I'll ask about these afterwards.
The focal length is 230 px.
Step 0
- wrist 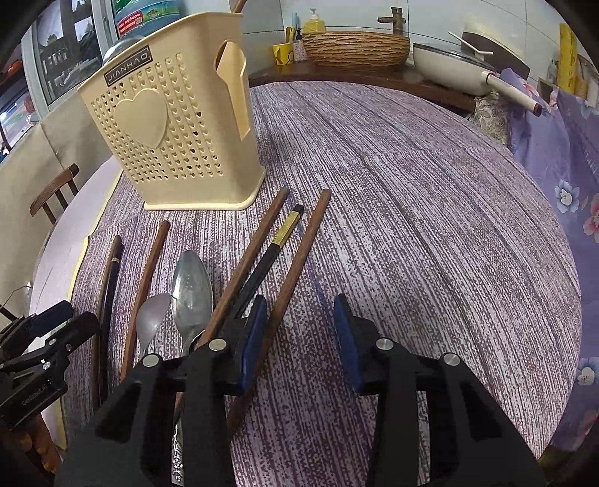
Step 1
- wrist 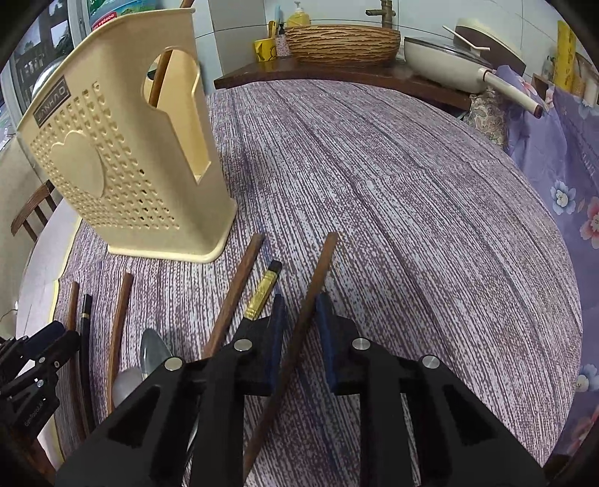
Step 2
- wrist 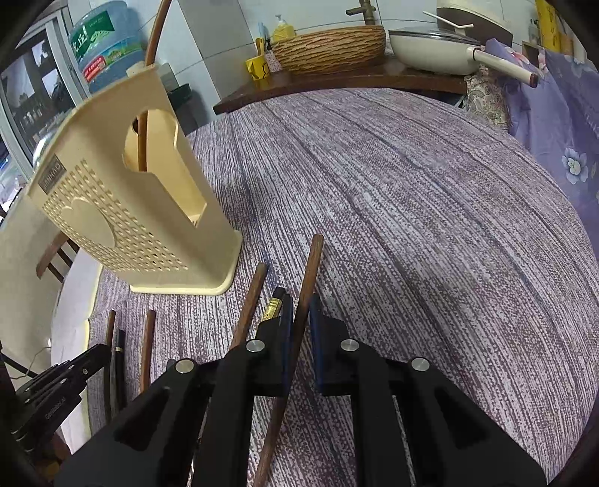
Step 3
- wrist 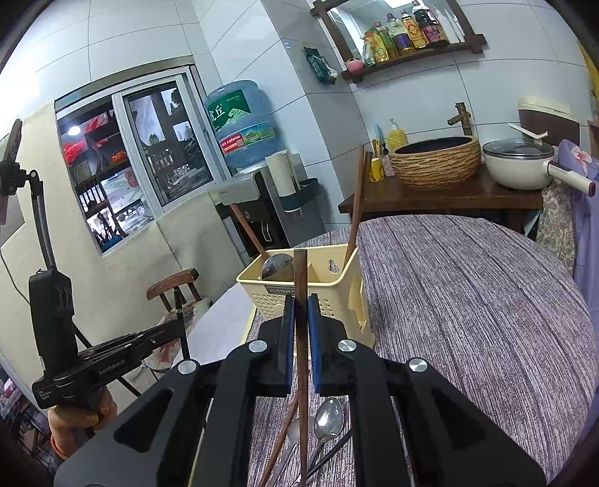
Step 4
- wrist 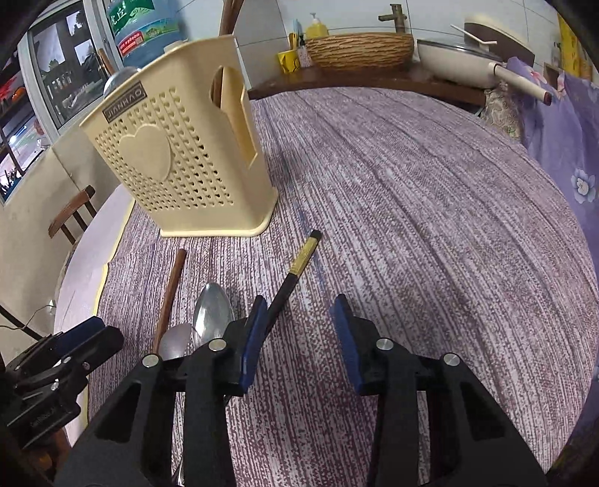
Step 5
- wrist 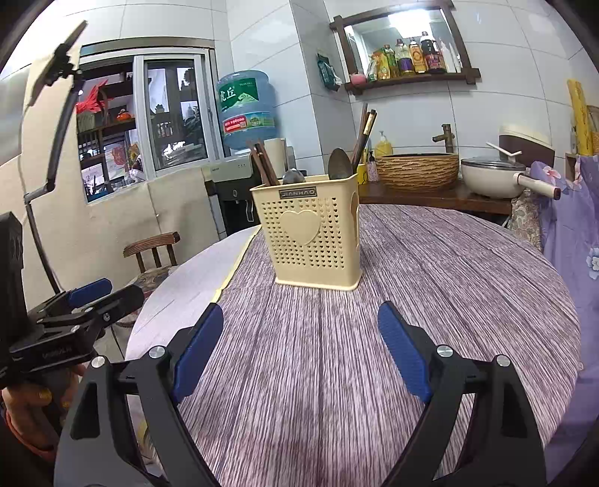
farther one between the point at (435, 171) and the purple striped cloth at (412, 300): point at (435, 171)
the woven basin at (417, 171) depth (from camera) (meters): 0.737
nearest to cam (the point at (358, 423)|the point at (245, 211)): point at (358, 423)
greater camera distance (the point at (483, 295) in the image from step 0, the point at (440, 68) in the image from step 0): point at (440, 68) in the image from step 0
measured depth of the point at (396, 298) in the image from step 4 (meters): 0.133
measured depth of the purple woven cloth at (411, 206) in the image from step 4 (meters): 0.178
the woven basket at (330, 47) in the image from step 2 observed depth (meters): 0.452
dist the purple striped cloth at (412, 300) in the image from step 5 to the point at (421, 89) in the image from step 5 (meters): 1.182
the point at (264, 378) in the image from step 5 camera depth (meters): 0.196
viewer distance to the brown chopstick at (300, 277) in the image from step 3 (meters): 0.121
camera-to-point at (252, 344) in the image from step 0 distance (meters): 0.081
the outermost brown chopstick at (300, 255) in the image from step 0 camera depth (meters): 0.152
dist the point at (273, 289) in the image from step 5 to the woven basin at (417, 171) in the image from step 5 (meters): 0.697
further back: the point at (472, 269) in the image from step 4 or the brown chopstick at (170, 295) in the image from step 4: brown chopstick at (170, 295) in the image from step 4
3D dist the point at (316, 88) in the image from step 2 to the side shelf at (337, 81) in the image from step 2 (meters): 0.064
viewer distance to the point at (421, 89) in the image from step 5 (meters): 0.886
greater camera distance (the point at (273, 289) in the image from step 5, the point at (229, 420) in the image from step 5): point at (273, 289) in the image from step 5
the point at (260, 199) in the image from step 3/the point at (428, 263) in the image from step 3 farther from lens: point at (260, 199) in the image from step 3
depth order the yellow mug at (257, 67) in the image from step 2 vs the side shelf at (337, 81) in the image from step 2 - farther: yellow mug
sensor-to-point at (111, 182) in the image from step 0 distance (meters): 0.269
